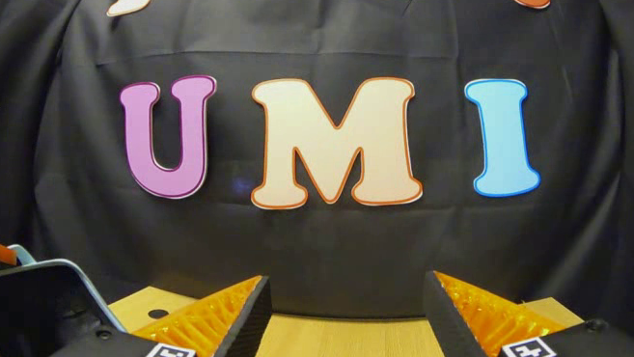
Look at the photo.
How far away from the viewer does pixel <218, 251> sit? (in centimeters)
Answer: 68.7
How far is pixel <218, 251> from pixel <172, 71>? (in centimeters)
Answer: 49.6
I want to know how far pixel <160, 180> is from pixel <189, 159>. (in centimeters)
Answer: 10.1
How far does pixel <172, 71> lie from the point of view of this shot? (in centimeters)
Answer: 65.7
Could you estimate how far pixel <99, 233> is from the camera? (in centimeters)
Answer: 71.1
